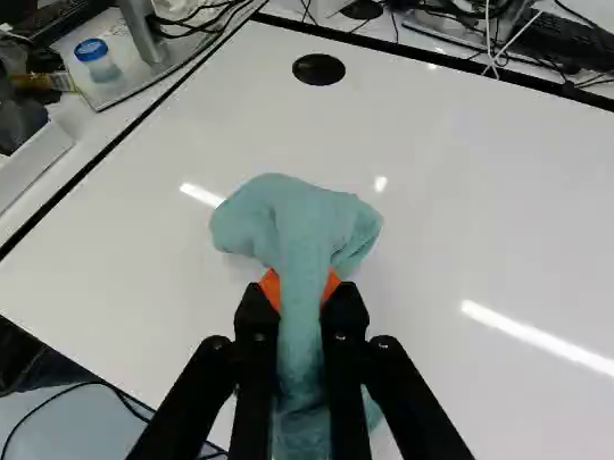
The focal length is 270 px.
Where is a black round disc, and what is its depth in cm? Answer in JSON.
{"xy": [316, 69], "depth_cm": 44.9}
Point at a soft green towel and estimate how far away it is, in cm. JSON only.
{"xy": [301, 228], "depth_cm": 13.9}
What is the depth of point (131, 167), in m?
0.349
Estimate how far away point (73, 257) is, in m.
0.289
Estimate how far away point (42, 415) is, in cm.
84.3
